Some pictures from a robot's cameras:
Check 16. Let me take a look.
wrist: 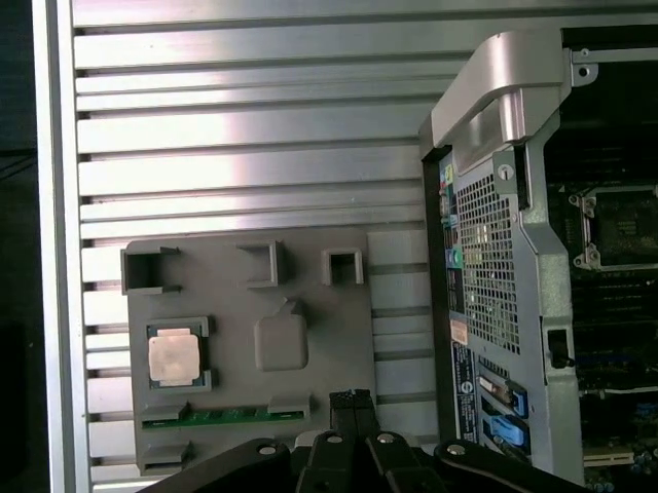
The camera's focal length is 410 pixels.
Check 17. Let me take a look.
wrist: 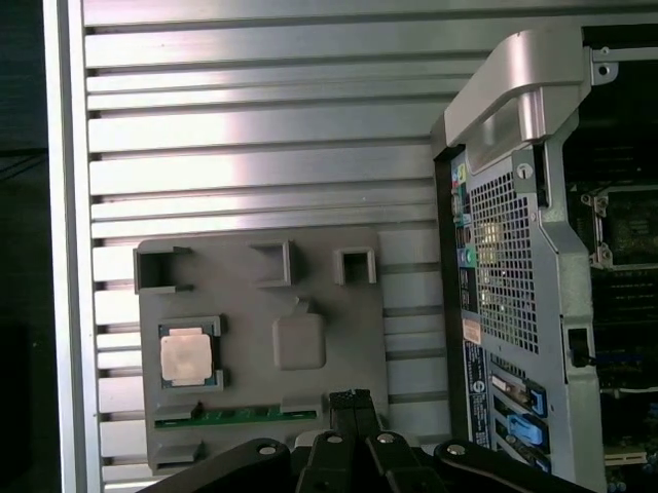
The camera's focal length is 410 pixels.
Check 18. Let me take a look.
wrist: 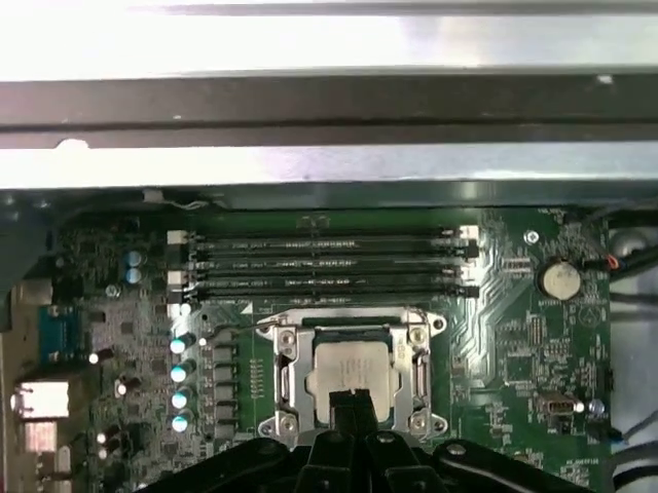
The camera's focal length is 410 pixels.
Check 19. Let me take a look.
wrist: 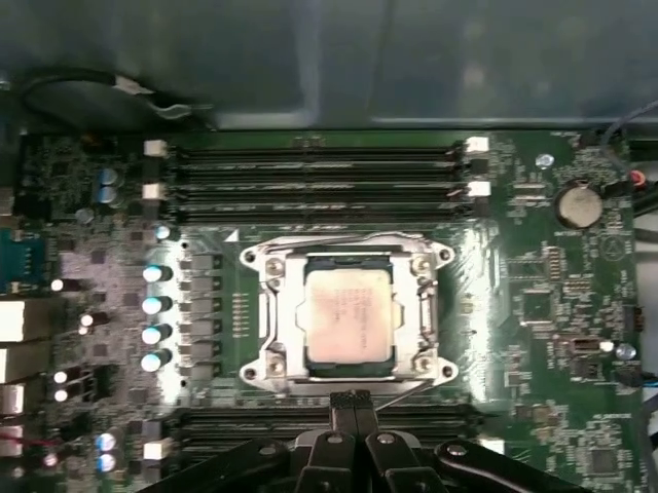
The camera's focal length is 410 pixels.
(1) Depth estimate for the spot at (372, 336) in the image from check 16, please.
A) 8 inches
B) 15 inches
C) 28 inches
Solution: B
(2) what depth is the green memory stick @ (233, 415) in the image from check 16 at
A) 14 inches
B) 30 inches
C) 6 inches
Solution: A
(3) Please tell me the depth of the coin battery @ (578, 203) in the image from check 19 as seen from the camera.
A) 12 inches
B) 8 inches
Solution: B
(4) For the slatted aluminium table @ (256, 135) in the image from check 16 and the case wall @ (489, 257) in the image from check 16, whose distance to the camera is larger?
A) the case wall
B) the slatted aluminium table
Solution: B
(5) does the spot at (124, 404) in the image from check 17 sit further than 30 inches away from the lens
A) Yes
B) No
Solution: B
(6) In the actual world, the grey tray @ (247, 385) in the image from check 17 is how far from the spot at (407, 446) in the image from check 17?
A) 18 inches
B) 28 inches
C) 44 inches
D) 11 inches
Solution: D
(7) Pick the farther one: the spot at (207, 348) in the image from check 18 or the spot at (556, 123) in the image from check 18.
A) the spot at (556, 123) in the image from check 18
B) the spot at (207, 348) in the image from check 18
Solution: B
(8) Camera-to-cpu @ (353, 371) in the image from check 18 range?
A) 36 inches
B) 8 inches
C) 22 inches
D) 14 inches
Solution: B
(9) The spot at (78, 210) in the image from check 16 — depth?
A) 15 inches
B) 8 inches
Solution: A
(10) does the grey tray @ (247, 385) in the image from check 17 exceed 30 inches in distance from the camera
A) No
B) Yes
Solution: A
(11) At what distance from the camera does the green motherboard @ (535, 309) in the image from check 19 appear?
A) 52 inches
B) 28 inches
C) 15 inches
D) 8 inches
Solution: D
